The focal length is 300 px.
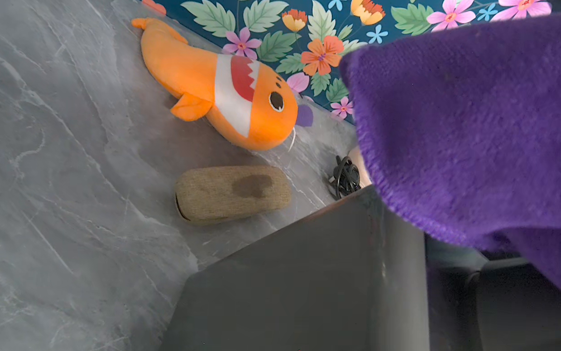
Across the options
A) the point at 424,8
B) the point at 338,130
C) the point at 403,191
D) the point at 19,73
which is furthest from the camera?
the point at 338,130

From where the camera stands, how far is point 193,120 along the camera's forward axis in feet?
1.381

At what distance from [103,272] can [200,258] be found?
9.4 centimetres

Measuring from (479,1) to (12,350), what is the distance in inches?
26.41

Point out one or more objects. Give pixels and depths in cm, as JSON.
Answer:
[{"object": "orange toy fish", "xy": [218, 84], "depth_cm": 36.9}]

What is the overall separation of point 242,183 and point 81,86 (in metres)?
0.195

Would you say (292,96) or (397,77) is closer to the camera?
(397,77)

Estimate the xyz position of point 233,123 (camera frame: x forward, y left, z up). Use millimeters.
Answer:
(375, 54, 57)

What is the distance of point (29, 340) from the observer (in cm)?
25.0

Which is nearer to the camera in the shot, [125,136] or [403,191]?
[403,191]

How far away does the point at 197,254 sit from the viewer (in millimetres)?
354

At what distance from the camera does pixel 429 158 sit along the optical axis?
0.093 meters

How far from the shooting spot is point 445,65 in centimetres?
9.1

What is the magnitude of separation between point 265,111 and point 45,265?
25.3 centimetres

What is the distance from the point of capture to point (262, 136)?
0.385m

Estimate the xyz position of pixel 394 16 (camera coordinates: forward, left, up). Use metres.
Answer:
(0.483, -0.183, 0.235)

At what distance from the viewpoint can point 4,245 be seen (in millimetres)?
266

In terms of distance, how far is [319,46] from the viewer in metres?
0.531
